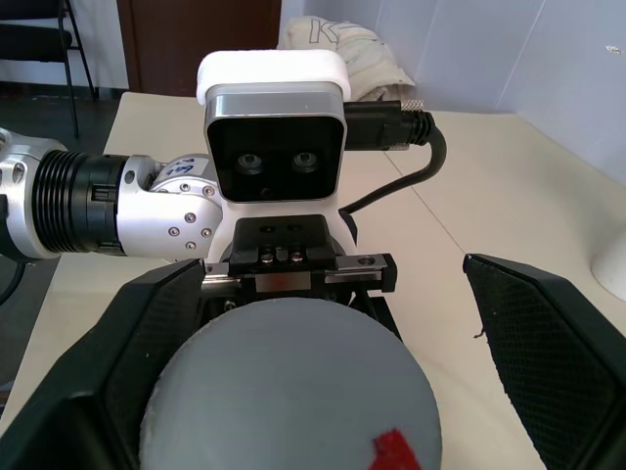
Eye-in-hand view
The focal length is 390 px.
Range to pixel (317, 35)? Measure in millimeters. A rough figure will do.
1200 mm
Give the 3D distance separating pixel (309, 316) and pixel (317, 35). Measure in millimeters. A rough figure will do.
1287 mm
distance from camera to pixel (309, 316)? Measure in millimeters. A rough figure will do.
79 mm
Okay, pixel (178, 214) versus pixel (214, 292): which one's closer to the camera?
Pixel (214, 292)
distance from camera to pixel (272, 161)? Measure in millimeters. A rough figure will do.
124 mm
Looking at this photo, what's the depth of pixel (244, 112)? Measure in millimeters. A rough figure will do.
107 mm
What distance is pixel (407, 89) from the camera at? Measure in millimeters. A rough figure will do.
1146 mm
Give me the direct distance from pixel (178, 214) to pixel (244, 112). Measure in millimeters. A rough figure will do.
103 mm
